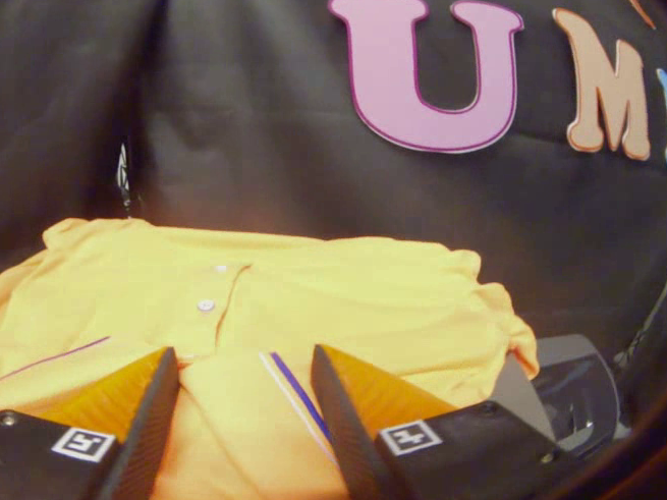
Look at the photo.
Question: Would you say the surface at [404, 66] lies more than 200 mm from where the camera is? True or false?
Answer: True.

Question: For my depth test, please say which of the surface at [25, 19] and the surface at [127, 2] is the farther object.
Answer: The surface at [127, 2].

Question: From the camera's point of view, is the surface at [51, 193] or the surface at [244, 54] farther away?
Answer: The surface at [244, 54].

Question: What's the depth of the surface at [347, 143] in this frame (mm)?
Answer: Around 496 mm.

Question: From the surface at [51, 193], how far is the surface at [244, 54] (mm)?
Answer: Around 404 mm.

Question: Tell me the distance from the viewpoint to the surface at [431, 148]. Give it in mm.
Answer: Around 492 mm.

